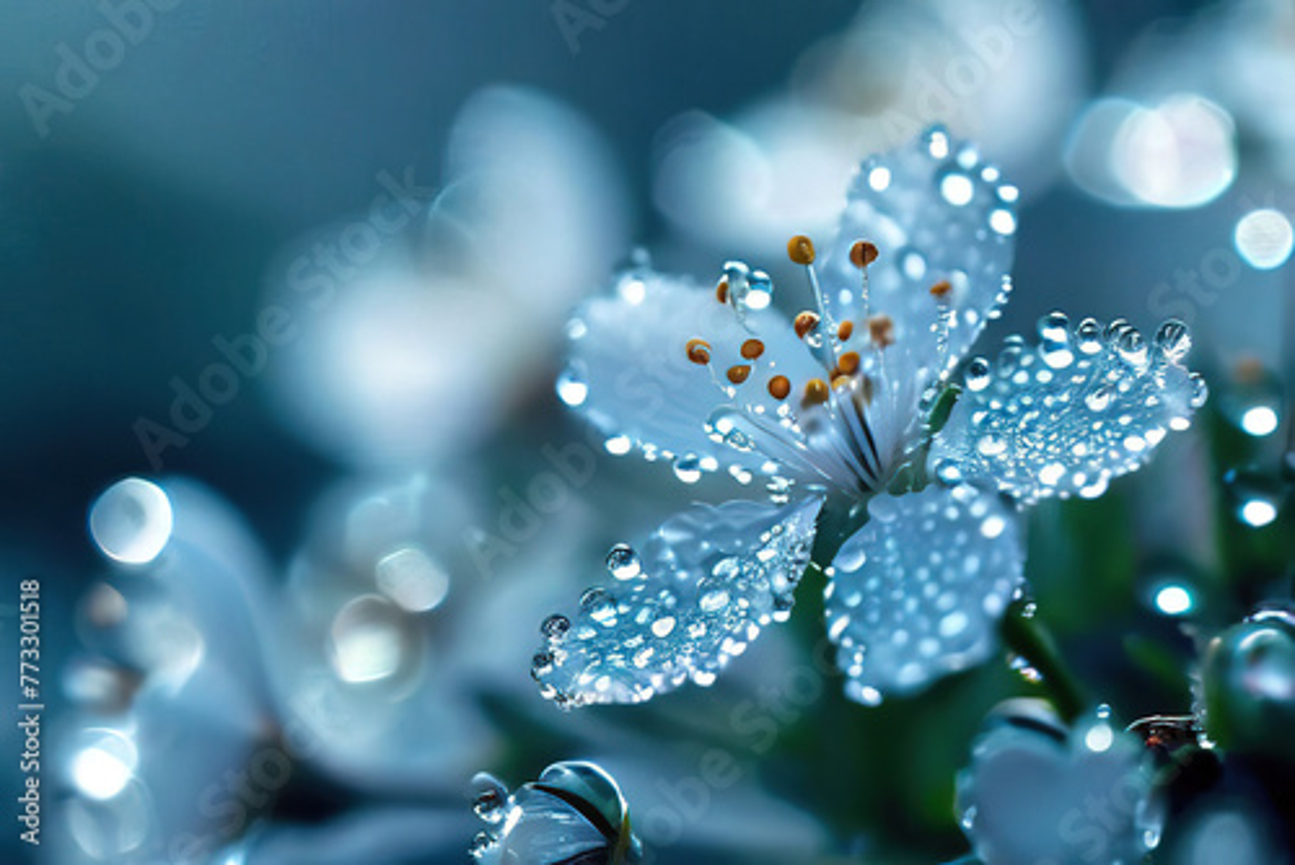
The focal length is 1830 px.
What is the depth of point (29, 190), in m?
0.069
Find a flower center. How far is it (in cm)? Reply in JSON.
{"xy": [814, 400], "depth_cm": 6.4}
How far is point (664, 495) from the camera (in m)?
0.069
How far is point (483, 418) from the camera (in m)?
0.070
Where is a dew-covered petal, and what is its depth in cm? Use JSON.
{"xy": [679, 604], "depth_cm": 6.0}
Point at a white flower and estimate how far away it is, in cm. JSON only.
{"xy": [850, 441], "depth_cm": 6.3}
